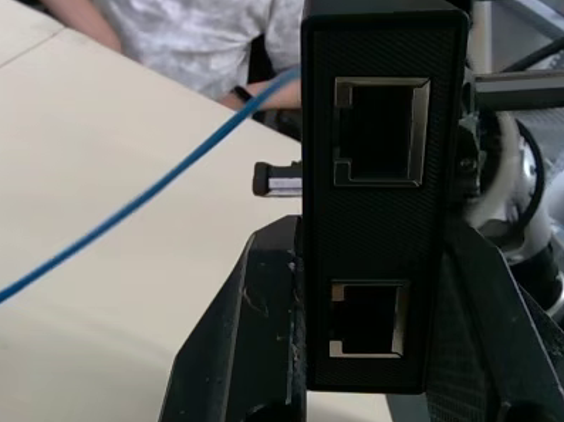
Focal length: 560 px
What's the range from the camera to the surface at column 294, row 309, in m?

0.069m

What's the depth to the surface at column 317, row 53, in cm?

7.6cm

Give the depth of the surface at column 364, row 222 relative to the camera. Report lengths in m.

0.082m

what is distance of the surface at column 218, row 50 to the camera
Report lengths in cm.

103.8cm

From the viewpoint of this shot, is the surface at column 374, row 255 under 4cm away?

no

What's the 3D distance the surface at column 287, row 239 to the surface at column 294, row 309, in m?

0.017m

